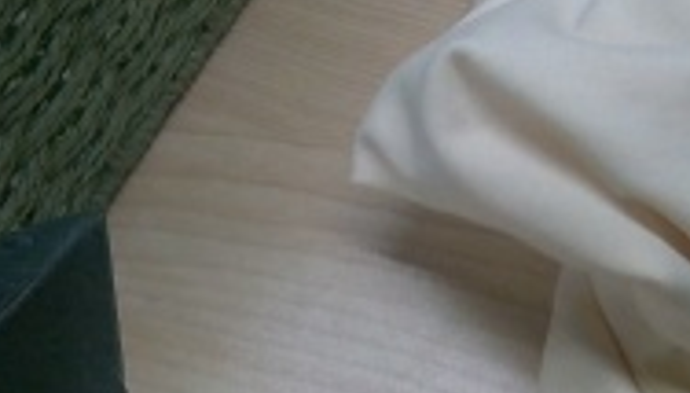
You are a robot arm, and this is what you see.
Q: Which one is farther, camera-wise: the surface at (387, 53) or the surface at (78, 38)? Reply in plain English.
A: The surface at (387, 53) is further away.
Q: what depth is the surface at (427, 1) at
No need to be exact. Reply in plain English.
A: 229 mm or so.
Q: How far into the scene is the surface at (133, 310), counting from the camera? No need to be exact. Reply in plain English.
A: Its depth is about 194 mm.
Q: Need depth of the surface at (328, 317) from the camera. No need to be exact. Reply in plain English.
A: Looks like 185 mm.
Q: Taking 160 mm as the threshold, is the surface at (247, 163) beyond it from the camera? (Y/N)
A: Y
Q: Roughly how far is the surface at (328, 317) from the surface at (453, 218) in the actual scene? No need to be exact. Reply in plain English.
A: Straight line: 38 mm.
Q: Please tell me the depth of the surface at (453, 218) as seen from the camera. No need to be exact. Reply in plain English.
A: It's about 192 mm away.
